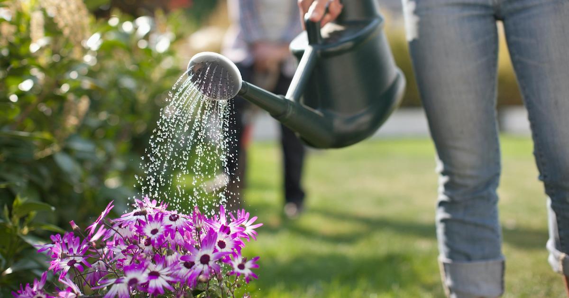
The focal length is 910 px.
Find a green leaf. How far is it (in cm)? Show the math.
Pixel: (30, 208)
Edges: (12, 209), (53, 207)
Size in the image = √((53 - 12)² + (209 - 207)²) = 41 px
Physical size ≈ 8.4 cm
Distance from the camera = focal length · physical size / size in the image = 910 · 8.4 / 41 = 186.4 cm
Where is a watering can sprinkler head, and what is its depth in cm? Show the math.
Pixel: (214, 76)
Edges: (190, 59), (238, 91)
Size in the image = √((238 - 190)² + (91 - 59)²) = 58 px
Physical size ≈ 10.2 cm
Distance from the camera = focal length · physical size / size in the image = 910 · 10.2 / 58 = 160.0 cm
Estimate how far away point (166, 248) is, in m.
1.581
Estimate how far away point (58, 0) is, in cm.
212.4
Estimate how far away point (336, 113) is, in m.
1.920
